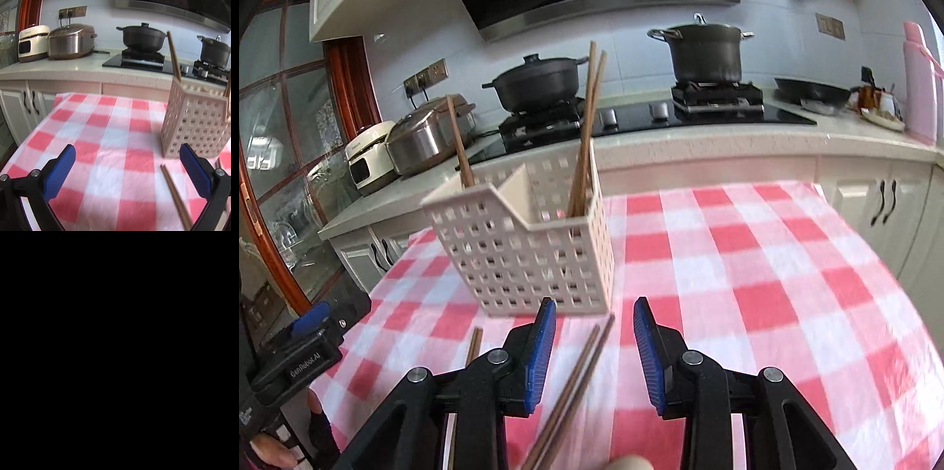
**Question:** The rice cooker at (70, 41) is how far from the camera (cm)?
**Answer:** 58.4 cm

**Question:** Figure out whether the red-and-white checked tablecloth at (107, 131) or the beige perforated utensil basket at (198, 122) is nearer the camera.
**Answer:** the beige perforated utensil basket

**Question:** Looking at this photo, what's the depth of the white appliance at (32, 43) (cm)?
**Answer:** 60.9 cm

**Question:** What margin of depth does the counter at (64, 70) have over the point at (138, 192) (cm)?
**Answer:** 26.7 cm

